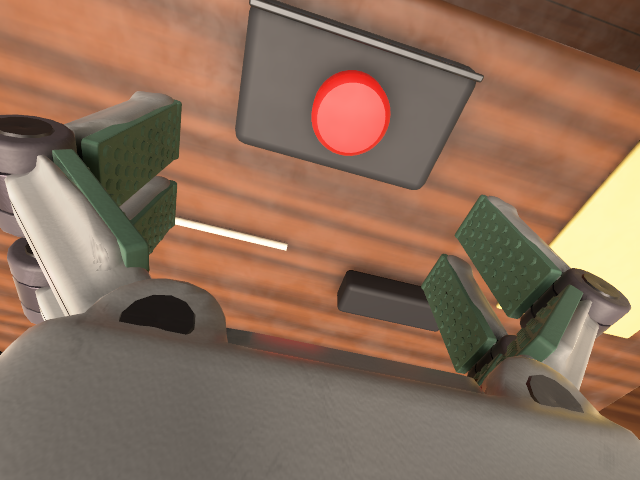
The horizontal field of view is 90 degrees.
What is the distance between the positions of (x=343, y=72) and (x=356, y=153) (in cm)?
6.5

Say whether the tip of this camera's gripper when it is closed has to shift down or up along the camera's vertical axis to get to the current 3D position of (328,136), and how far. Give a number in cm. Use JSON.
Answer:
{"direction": "up", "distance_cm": 7.5}

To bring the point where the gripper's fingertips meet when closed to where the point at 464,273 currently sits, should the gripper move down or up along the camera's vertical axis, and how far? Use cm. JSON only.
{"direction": "down", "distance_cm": 2.6}

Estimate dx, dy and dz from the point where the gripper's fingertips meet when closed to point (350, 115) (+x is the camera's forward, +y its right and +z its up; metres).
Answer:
(0.131, 0.024, 0.089)

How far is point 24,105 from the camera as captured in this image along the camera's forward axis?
1.118 ft

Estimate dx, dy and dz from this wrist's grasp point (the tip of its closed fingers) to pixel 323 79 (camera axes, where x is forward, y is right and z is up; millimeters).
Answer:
(143, 2, 124)

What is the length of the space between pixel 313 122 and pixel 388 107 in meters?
0.06

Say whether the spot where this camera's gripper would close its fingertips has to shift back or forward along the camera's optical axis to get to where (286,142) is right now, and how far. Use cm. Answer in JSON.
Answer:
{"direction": "forward", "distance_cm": 17.6}

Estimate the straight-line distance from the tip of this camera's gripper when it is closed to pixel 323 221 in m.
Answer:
0.28

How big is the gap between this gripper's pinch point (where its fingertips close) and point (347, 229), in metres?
0.29

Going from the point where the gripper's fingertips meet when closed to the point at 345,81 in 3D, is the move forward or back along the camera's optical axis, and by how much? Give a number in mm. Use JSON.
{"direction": "forward", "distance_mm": 120}

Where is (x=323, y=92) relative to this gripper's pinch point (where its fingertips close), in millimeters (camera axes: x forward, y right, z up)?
(126, 2, 105)

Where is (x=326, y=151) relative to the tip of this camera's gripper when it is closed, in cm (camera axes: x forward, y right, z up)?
(18.0, 0.5, 7.3)

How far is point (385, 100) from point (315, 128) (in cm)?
6.1

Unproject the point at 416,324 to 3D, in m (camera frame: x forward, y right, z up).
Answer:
(0.464, 0.140, -0.123)

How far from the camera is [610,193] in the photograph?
370 mm

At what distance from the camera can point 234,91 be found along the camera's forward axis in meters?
0.33

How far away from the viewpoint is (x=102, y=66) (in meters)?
0.32

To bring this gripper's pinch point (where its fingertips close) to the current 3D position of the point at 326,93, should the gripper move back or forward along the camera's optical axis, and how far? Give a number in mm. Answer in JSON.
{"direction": "forward", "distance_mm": 124}

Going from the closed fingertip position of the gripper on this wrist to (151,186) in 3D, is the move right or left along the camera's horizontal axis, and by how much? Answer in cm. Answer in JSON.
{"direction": "left", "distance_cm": 6.0}
